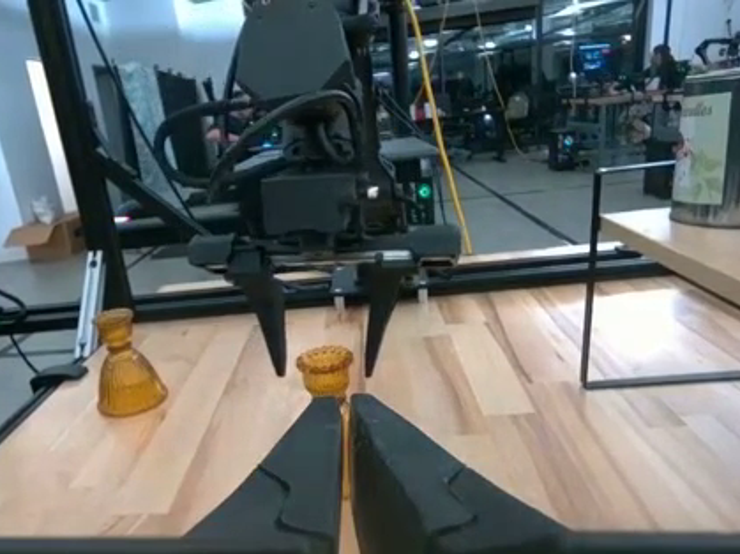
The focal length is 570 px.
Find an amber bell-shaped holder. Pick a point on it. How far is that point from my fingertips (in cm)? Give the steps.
Where the fingertips would meet: pixel (346, 418), depth ≈ 10.9 cm
Amber bell-shaped holder: pixel (131, 389), depth ≈ 54.4 cm
Forward = object depth - fingertip depth = 54.4 - 10.9 = 43.5 cm
Right of the fingertips ≈ -16.2 cm
Down from the fingertips ≈ 4.6 cm
Total distance = √(forward² + right² + down²) = √(43.5² + (-16.2)² + 4.6²) = 46.6 cm
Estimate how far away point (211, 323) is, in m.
0.762
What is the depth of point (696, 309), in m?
0.600
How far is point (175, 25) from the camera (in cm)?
499.5
